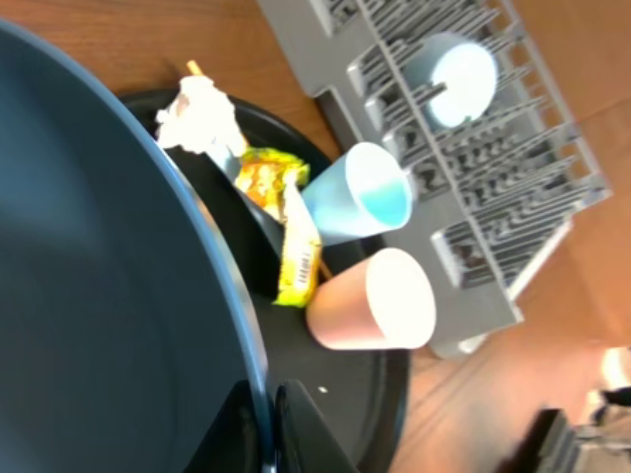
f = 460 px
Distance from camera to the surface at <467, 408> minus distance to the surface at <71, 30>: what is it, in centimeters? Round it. 19cm
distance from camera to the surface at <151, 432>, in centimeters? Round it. 12cm
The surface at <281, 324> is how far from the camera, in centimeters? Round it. 38cm
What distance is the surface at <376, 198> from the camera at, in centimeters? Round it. 42cm
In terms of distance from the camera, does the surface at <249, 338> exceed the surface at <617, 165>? No
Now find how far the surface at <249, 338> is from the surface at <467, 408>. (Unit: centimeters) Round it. 50cm
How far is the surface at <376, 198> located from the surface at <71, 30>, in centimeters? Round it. 28cm
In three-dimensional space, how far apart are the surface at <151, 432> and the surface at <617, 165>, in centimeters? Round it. 90cm
